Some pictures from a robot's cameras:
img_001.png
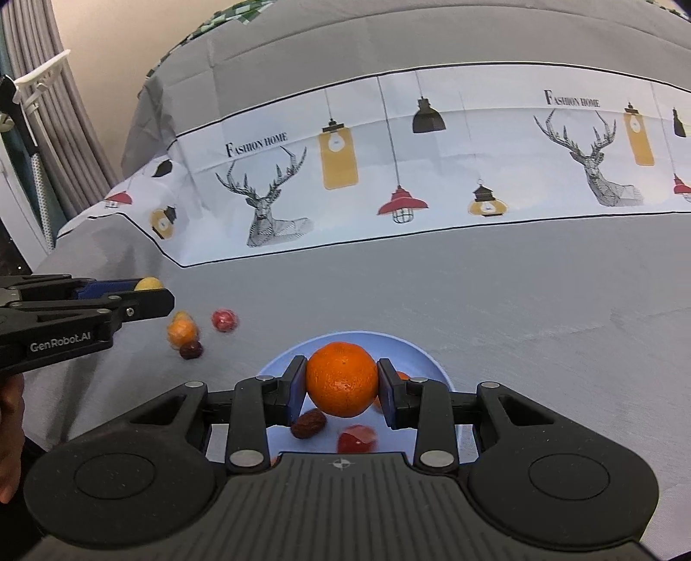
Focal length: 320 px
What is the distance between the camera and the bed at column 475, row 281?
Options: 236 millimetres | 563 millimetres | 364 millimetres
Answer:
364 millimetres
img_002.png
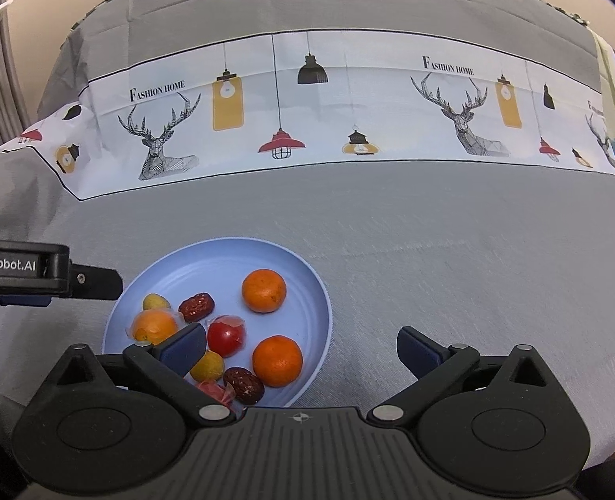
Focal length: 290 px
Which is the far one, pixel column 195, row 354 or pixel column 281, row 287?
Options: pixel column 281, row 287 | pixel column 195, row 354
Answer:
pixel column 281, row 287
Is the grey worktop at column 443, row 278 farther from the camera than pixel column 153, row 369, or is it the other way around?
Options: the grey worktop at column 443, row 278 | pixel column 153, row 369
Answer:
the grey worktop at column 443, row 278
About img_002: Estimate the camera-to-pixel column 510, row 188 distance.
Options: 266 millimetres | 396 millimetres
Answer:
396 millimetres
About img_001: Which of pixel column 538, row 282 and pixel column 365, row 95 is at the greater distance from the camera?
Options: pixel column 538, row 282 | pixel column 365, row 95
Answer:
pixel column 365, row 95
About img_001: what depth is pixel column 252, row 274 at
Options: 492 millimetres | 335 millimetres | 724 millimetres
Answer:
492 millimetres
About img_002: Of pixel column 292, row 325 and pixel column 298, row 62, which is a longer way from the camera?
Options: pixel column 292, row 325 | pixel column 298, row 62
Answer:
pixel column 298, row 62
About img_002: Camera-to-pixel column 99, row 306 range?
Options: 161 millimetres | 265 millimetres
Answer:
265 millimetres
